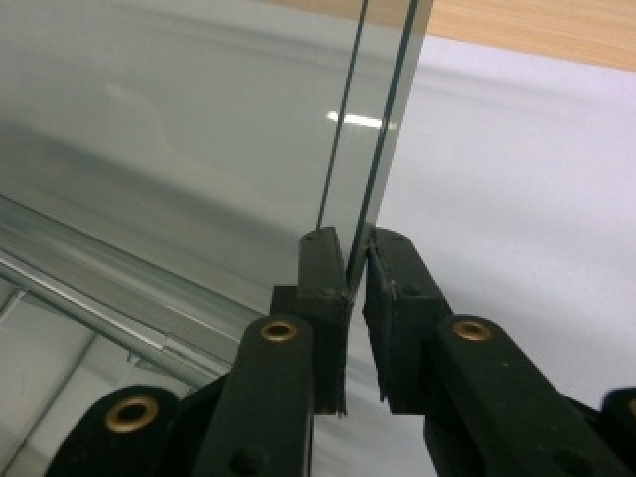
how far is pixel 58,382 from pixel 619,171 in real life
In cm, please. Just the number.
22.7

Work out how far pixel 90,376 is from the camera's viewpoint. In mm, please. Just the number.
163

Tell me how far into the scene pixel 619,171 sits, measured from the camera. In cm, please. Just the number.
16.5

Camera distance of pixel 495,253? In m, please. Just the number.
0.159

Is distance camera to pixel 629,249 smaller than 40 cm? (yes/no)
Yes.

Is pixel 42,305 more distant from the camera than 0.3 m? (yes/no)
No.

